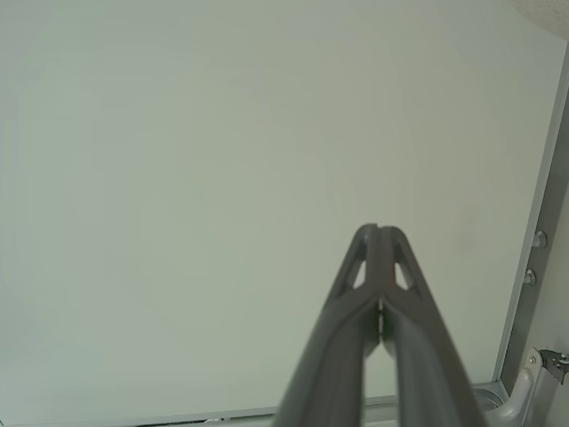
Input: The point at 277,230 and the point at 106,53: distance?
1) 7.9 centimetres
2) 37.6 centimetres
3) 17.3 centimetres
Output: 2) 37.6 centimetres
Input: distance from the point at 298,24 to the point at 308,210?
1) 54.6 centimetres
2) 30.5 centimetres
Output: 2) 30.5 centimetres
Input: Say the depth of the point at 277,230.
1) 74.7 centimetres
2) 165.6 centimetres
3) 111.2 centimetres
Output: 1) 74.7 centimetres
